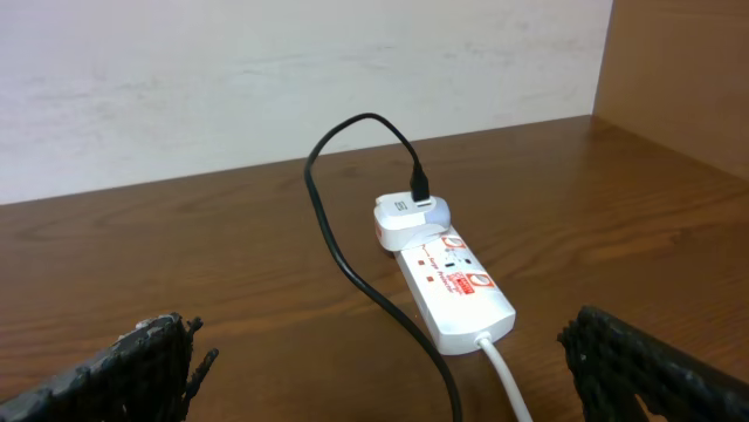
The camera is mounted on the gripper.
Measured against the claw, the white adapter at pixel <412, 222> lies right.
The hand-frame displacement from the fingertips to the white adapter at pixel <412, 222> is 1.4 inches to the right, 3.2 inches down and 9.2 inches forward.
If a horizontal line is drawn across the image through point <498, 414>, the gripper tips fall above it.
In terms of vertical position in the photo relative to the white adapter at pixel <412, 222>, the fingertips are further down.
